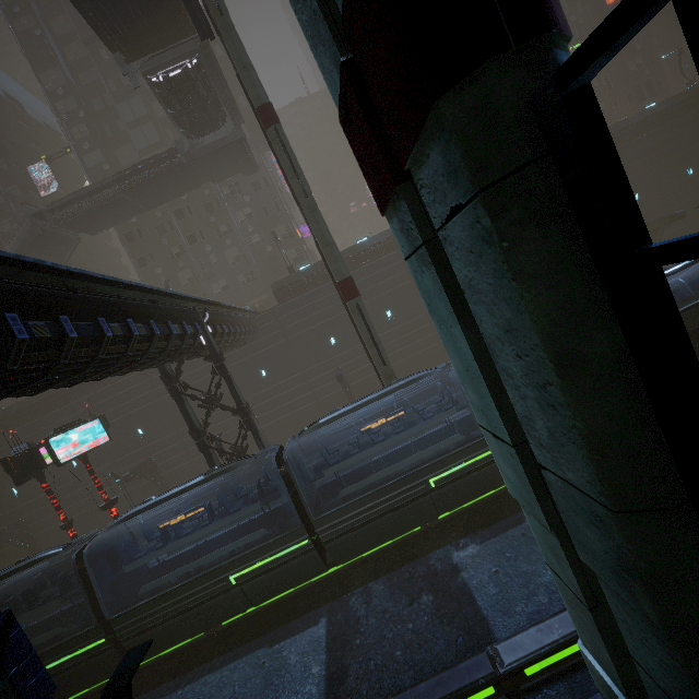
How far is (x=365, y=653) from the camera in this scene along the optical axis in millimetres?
10641

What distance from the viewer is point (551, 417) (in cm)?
226

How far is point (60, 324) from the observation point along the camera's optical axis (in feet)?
26.2

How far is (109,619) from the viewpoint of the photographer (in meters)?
12.9

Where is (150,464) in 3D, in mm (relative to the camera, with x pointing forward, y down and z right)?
(29453, 9710, -16797)

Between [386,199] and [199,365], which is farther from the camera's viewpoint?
[199,365]

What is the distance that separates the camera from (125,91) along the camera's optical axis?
37.1 metres

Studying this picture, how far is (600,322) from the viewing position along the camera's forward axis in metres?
1.82

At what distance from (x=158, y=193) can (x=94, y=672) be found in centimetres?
3357

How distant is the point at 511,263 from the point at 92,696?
22.1 meters

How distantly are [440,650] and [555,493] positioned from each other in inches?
398

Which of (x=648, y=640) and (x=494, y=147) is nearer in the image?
(x=494, y=147)

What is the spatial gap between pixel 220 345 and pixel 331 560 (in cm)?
1301

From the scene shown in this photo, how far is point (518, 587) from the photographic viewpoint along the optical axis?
10477 mm

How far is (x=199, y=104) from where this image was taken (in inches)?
979

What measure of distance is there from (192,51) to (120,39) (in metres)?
4.65

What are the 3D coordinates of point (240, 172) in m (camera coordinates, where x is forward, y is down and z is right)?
(34.75, -17.65, -10.81)

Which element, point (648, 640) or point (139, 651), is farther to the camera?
point (139, 651)

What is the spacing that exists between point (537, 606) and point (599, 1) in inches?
2360

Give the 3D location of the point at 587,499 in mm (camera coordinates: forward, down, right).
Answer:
(2301, 989, 1564)

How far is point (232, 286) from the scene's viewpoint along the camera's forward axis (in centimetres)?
3931

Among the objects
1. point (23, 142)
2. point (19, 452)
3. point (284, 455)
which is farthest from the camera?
point (23, 142)

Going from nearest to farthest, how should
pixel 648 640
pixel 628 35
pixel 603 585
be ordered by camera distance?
pixel 628 35
pixel 648 640
pixel 603 585
